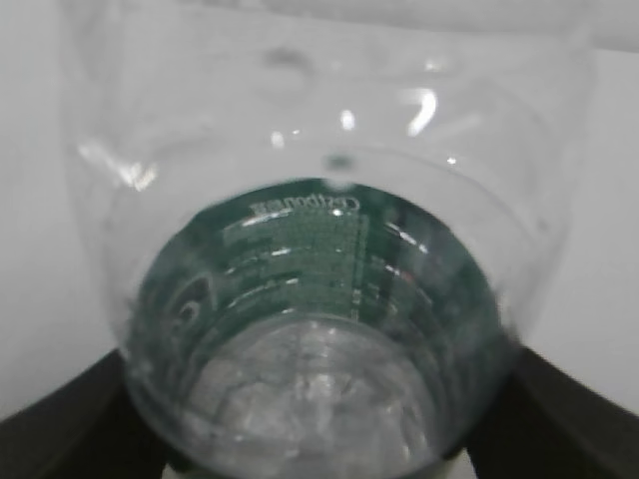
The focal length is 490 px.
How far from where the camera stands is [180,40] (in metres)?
0.337

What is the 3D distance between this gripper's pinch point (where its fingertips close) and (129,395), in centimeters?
4.9

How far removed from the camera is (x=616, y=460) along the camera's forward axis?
0.202 feet

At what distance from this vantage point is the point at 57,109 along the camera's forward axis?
0.266 m

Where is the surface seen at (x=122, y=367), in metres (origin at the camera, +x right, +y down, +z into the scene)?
(-0.036, 0.026, 0.088)

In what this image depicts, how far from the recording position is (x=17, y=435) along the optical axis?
6.8 cm

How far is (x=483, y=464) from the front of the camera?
0.100 m

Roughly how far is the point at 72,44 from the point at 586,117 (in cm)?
32.0

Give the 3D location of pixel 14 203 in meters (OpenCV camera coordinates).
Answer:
(-0.130, -0.008, 0.209)

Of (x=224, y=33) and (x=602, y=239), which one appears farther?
(x=224, y=33)

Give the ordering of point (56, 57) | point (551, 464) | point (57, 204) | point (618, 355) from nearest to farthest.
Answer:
point (551, 464), point (618, 355), point (57, 204), point (56, 57)

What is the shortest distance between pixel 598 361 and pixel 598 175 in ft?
0.351

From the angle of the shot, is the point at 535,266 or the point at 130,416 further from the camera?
the point at 535,266

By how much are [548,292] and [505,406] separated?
10.1 cm

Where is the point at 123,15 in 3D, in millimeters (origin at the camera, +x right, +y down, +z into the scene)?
(-146, -152, 363)

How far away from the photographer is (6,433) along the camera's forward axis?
0.224 ft

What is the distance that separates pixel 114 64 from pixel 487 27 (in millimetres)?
257

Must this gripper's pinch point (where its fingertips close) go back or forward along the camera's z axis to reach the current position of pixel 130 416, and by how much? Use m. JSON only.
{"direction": "back", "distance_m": 0.036}

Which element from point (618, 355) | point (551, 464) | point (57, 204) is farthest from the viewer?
point (57, 204)

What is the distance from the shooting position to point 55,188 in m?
0.217

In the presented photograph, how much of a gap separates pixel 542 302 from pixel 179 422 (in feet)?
0.421

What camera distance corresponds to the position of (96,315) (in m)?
0.167

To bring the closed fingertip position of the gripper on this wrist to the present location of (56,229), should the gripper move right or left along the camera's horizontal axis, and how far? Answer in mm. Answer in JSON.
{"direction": "left", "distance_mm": 105}

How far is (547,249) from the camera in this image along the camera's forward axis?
7.68 inches

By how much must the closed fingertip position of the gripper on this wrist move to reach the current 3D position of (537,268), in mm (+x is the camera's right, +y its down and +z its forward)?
(83, -7, 67)

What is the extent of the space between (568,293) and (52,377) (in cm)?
17.4
